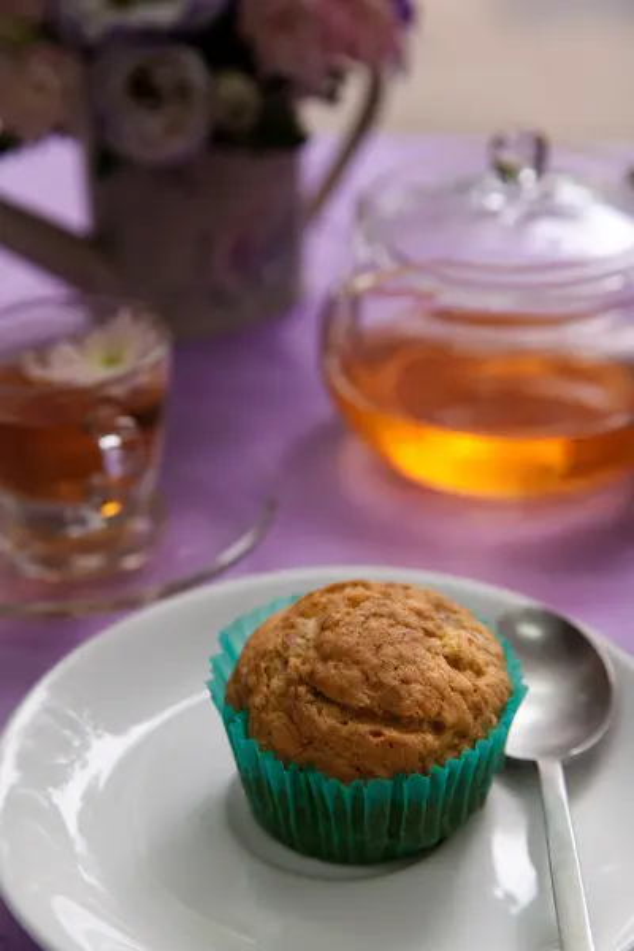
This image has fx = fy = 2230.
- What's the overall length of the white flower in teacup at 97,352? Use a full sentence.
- Measured end to end, the white flower in teacup at 97,352 is approximately 4.1 centimetres.
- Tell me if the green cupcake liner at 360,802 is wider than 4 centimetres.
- Yes
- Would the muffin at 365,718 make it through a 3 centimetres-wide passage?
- No
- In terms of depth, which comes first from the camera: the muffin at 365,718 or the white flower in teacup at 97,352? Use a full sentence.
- Of the two, the muffin at 365,718 and the white flower in teacup at 97,352, the one nearest the camera is the muffin.
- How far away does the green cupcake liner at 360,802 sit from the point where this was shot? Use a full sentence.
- From the lens, the green cupcake liner at 360,802 is about 50.5 centimetres away.
